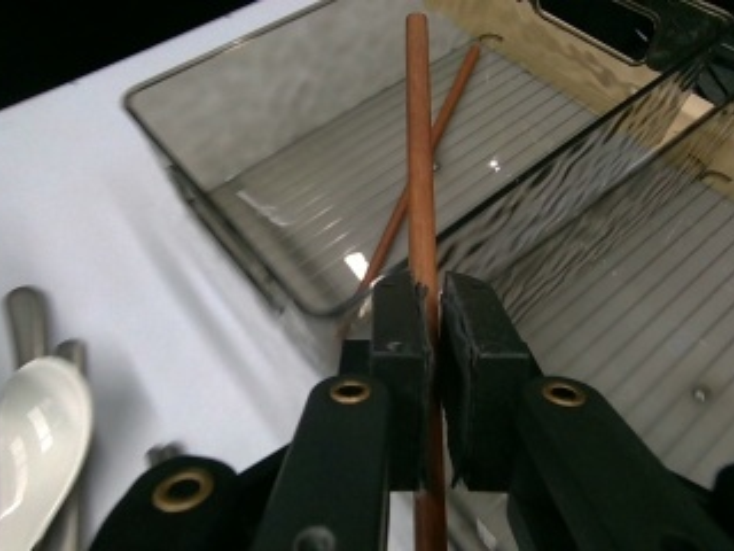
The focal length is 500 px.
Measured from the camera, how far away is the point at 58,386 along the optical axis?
20.2 cm

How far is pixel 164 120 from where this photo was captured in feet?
0.806

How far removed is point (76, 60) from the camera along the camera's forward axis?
37.7cm

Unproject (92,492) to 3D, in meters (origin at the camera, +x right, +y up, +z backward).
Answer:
(-0.114, -0.090, -0.209)

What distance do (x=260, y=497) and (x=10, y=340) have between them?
249 mm

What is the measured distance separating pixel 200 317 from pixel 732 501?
0.766 feet

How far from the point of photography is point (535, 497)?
0.065 metres

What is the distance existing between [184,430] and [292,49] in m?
0.200

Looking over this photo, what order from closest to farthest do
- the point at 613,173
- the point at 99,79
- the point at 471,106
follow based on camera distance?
the point at 613,173
the point at 471,106
the point at 99,79

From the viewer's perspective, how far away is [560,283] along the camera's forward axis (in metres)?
0.241

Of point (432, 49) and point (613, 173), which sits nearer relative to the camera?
point (613, 173)

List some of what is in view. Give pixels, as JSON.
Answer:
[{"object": "brown chopstick", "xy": [418, 138]}]

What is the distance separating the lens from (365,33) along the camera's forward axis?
29.3 centimetres

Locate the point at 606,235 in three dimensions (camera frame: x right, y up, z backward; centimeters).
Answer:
(11.3, 1.9, -23.1)

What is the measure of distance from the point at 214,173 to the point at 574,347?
0.214 m

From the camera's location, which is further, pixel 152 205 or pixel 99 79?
pixel 99 79

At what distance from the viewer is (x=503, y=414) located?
0.238 feet

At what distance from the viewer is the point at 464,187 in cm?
28.5
